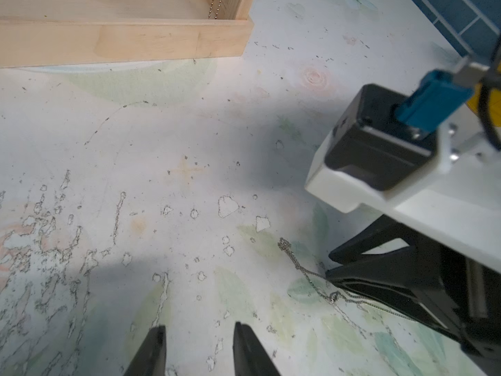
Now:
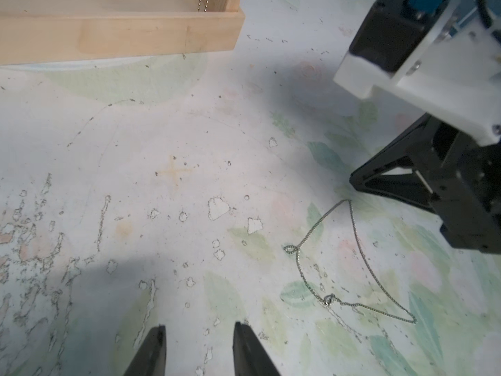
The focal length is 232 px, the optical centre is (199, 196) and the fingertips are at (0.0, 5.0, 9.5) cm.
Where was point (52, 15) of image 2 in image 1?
[73, 21]
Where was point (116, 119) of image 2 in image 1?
[131, 120]
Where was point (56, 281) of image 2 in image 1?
[74, 271]
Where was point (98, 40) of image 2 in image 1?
[114, 45]
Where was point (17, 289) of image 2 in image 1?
[38, 278]
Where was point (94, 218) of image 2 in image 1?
[110, 213]
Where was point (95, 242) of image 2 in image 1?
[111, 235]
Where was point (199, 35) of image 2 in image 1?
[209, 41]
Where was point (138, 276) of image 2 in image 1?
[152, 269]
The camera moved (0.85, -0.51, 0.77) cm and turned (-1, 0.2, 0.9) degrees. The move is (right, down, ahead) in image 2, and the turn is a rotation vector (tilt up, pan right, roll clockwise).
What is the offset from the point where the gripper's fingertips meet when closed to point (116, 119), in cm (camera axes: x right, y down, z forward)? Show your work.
In image 1: (131, 120)
Lens distortion: small
Corrected for the turn = (131, 120) rotated by (1, -0.2, -0.9) degrees = (128, 117)
Disparity in x = 128 − 116 = 12 px
Pixels from centre = 128 − 199 = -71 px
Depth = (focal length × move right − pixels from centre × move ahead) / disparity = (232 × 0.85 − (-71) × 0.77) / 12 = (197.2 − (-54.67)) / 12 = 251.87 / 12 = 21.0 cm
Right of the camera ≈ -7.5 cm
Down from the camera ≈ -6.6 cm
From the fingertips = (right, down, depth) − fingertips = (-7.5, -6.6, 21.0) − (0.0, 5.0, 9.5) = (-7.5, -11.6, 11.5) cm
Would closing now pinch that exact spot? no
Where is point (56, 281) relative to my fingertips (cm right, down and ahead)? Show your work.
In image 1: (74, 271)
Lens distortion: small
Corrected for the turn = (74, 271) rotated by (1, -0.2, -0.9) degrees = (75, 269)
Disparity in x = 75 − 56 = 19 px
Pixels from centre = 75 − 199 = -124 px
Depth = (focal length × move right − pixels from centre × move ahead) / disparity = (232 × 0.85 − (-124) × 0.77) / 19 = (197.2 − (-95.48)) / 19 = 292.68 / 19 = 15.4 cm
Right of the camera ≈ -9.5 cm
Down from the camera ≈ 5.2 cm
From the fingertips = (right, down, depth) − fingertips = (-9.5, 5.2, 15.4) − (0.0, 5.0, 9.5) = (-9.5, 0.2, 5.9) cm
Would closing now pinch that exact spot? no
